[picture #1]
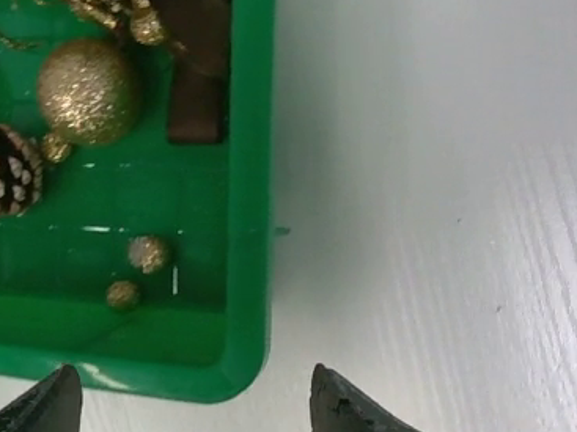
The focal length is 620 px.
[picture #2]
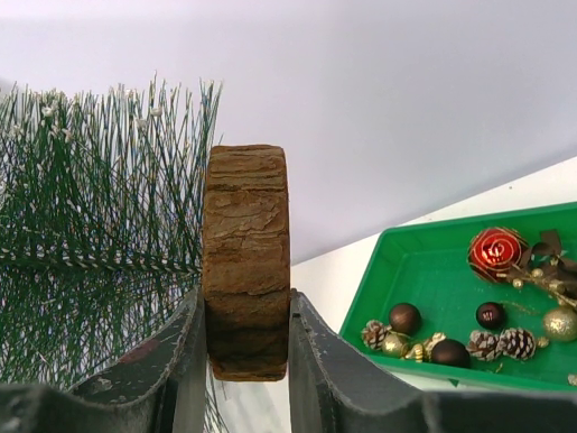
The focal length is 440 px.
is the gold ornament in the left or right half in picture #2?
Right
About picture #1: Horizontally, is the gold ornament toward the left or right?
Left
